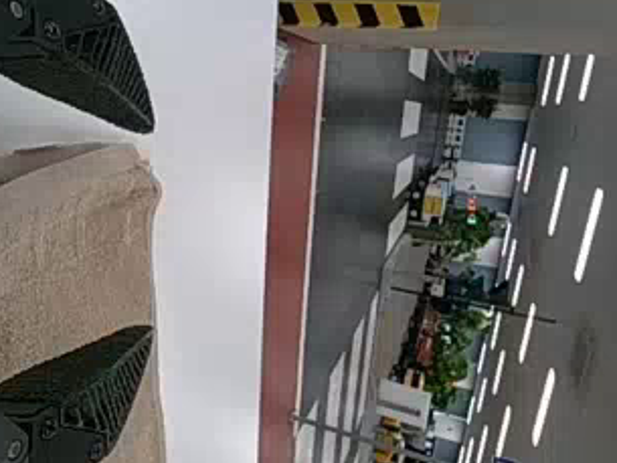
viewer distance to pixel (340, 100) (feet):
11.5
depth at pixel (284, 213) (feet):
9.0
range to pixel (282, 189) (feet):
8.7
pixel (215, 152) to pixel (537, 13) straight line (feet):
5.7
deeper object, pixel (395, 61) vs pixel (383, 300):
pixel (383, 300)
closest to lens, pixel (537, 13) or pixel (215, 152):
pixel (215, 152)
